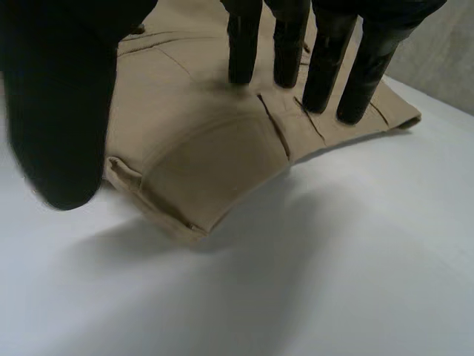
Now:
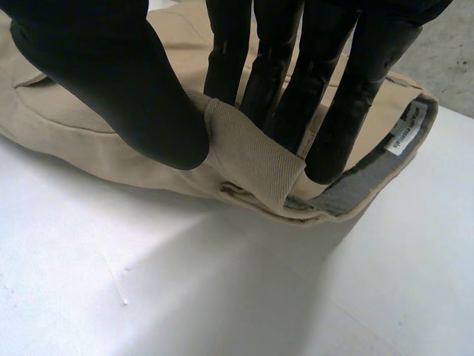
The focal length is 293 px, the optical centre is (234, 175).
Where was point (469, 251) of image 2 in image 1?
out of view
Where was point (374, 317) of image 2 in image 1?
out of view
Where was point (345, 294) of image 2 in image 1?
out of view
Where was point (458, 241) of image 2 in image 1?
out of view
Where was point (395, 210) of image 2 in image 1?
out of view
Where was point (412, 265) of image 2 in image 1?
out of view
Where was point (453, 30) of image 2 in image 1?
out of view
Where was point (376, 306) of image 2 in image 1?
out of view
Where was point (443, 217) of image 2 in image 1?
out of view
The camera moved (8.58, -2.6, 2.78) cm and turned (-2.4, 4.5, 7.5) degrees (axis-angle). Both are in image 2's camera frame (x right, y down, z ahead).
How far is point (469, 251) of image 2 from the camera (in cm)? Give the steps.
Match in image 1: out of view, so can't triangulate
Depth: about 21.1 cm
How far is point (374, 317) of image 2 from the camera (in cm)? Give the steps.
Match in image 1: out of view, so can't triangulate
Depth: about 16.0 cm
